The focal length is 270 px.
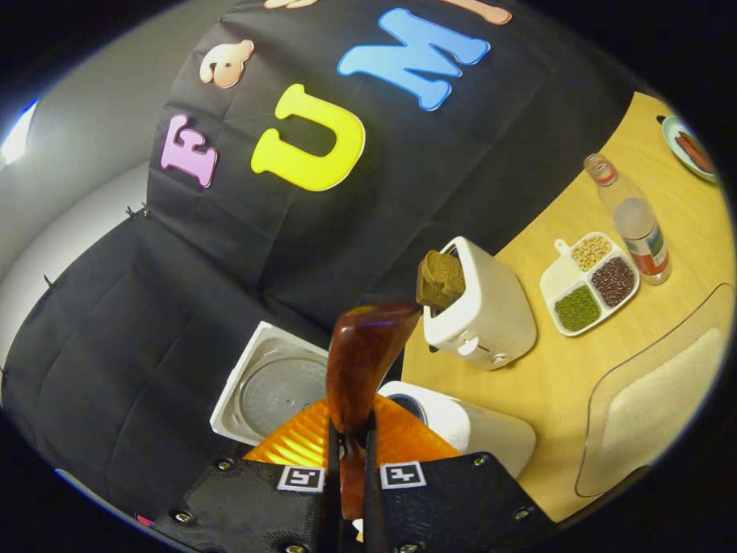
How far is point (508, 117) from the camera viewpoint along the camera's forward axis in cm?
41.2

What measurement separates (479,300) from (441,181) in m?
0.39

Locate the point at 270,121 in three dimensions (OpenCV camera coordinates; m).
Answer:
(-0.261, -0.498, 0.566)

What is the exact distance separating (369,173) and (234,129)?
455mm

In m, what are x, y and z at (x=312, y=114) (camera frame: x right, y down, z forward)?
(-0.133, -0.479, 0.536)

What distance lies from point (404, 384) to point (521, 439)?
0.21 meters

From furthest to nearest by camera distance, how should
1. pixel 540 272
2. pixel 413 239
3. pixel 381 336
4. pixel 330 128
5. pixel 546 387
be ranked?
pixel 413 239
pixel 330 128
pixel 540 272
pixel 546 387
pixel 381 336

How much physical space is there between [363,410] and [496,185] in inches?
24.96

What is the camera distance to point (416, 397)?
0.998 feet

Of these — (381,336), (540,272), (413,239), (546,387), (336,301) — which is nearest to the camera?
(381,336)

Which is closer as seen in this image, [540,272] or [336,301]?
[540,272]

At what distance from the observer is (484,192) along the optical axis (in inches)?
22.31

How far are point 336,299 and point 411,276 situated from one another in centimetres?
28.2

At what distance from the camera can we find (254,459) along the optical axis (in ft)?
0.21

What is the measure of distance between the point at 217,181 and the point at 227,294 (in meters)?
0.48

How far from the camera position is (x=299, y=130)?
0.57 meters

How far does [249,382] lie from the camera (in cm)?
34.2

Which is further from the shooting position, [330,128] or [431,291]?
[330,128]

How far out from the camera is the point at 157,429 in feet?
1.66

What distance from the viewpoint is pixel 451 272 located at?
407mm

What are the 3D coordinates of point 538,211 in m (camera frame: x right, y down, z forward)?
(0.441, -0.192, 0.542)

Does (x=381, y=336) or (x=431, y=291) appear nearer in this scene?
(x=381, y=336)

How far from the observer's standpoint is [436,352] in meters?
0.63
